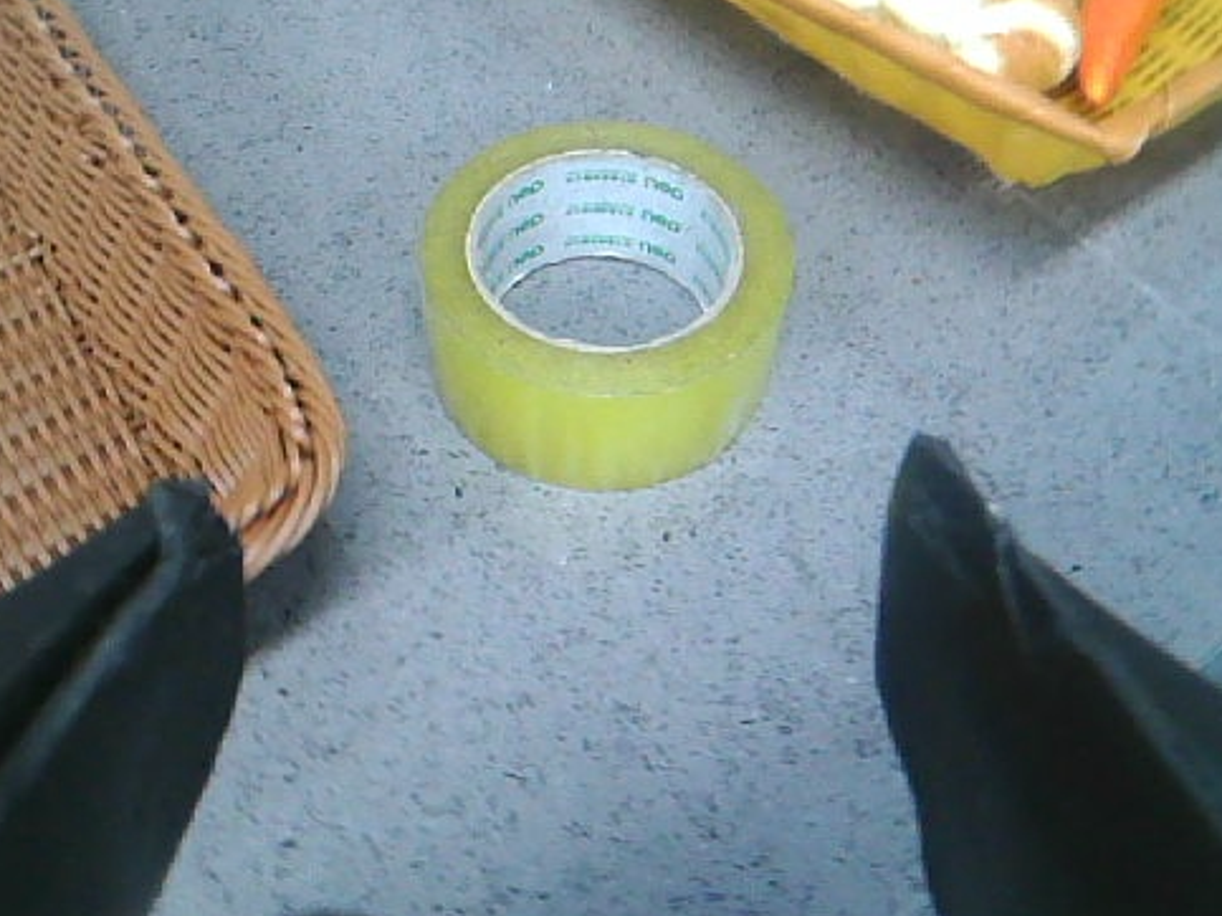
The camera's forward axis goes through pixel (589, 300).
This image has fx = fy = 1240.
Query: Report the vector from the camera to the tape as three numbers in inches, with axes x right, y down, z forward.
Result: (-0.2, 1.2, 13.3)
